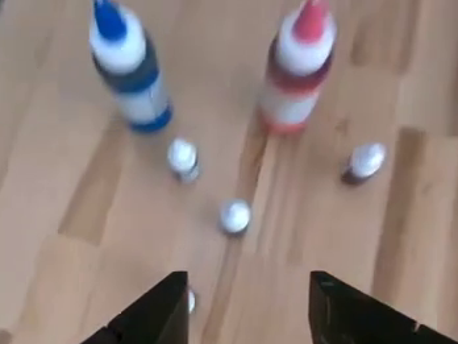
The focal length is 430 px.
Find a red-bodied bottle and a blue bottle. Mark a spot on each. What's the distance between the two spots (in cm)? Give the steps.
Red-bodied bottle: at (300, 57), depth ≈ 21.0 cm
Blue bottle: at (124, 57), depth ≈ 21.6 cm
Gap in the image plane ≈ 8.8 cm
Depth gap = 21.6 − 21.0 = 0.6 cm
Distance = √(gap in the image plane² + depth gap²) = √(8.8² + 0.6²) = 8.8 cm
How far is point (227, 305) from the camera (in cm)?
27.6
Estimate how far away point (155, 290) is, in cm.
9.2
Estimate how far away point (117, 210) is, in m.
0.29
